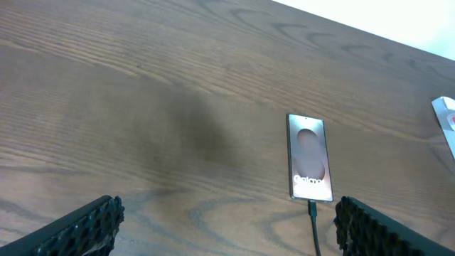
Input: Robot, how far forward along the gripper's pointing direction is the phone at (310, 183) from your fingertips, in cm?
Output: Something like 24.3 cm.
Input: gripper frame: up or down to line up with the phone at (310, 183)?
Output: You'd move down.
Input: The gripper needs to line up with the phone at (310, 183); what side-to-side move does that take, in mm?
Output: 139 mm right.
